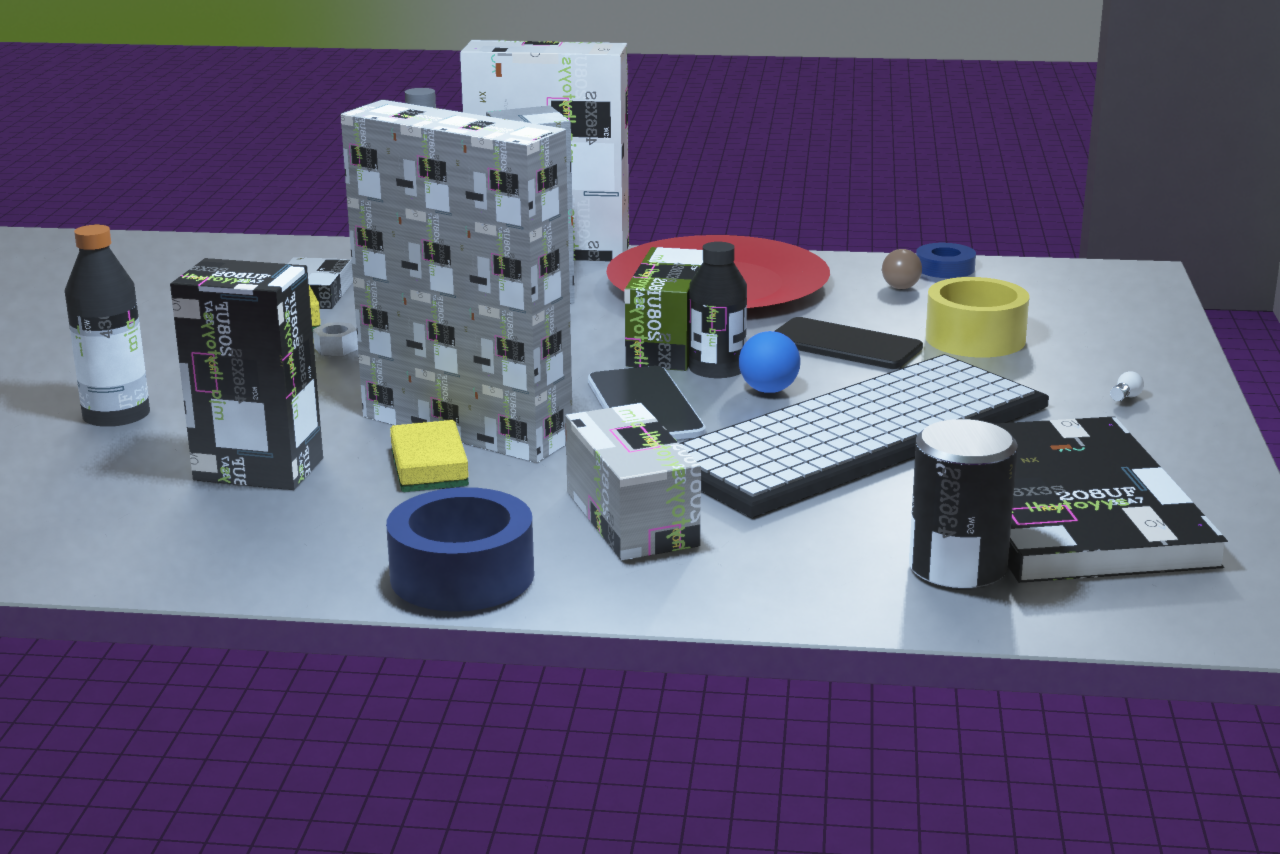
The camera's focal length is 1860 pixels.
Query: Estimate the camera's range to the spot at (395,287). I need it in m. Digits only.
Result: 1.61
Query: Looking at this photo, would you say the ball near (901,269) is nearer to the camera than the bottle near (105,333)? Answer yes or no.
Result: No.
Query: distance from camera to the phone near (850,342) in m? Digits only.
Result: 1.82
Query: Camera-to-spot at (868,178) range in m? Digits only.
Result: 4.86
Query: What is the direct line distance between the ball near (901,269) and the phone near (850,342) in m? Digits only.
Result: 0.17
